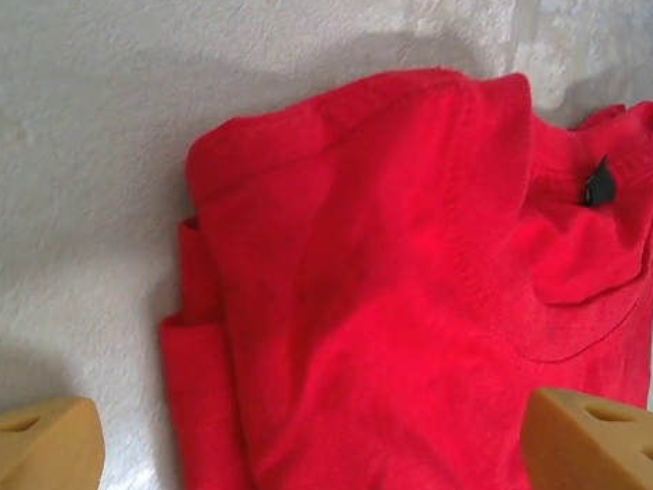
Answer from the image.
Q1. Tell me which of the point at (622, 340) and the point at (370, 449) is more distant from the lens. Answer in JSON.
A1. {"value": "point at (622, 340)"}

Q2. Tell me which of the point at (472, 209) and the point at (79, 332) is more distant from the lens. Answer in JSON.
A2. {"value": "point at (472, 209)"}

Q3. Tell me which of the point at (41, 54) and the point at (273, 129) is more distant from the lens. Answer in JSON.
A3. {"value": "point at (273, 129)"}

